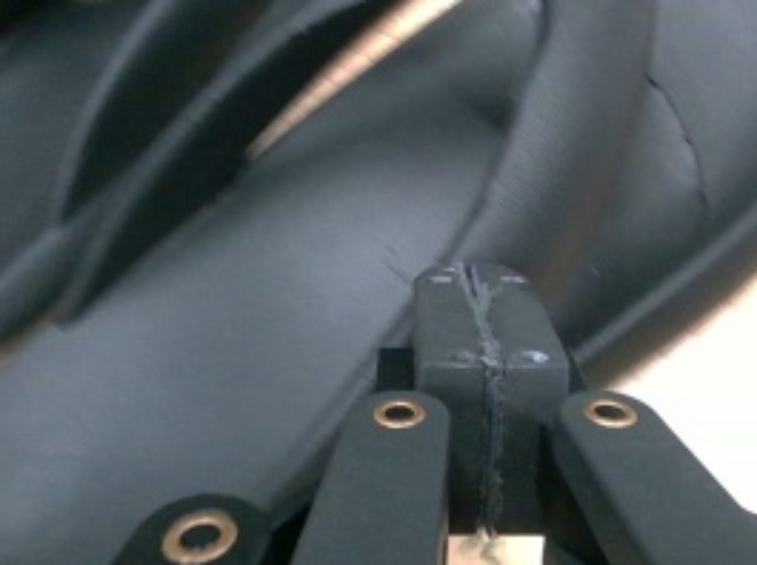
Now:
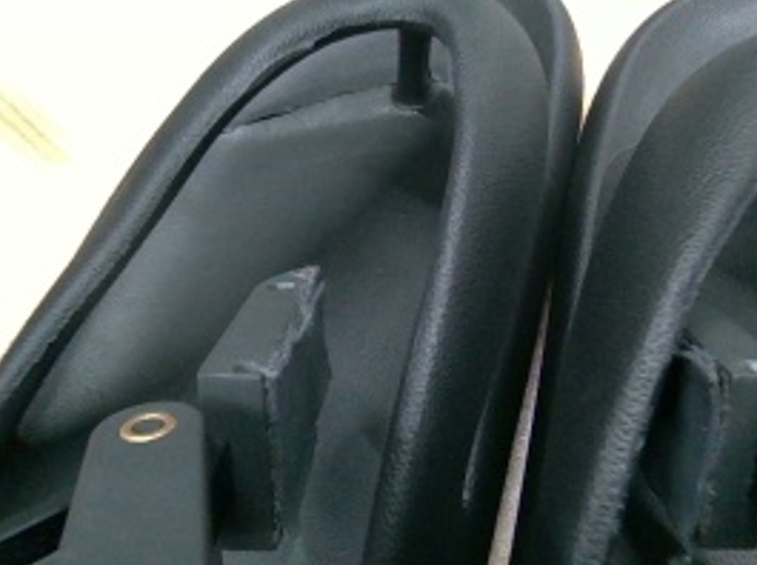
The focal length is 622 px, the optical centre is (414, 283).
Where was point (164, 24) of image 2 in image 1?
out of view
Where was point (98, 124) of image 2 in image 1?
out of view
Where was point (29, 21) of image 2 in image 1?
out of view
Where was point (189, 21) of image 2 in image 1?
out of view
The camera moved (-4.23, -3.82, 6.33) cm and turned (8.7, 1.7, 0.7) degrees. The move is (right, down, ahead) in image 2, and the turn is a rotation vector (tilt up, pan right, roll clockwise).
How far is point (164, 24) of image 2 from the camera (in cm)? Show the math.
Match in image 1: out of view, so can't triangulate
Depth by eye ≈ 23.3 cm
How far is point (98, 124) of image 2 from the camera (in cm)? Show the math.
Match in image 1: out of view, so can't triangulate
Depth by eye ≈ 20.9 cm
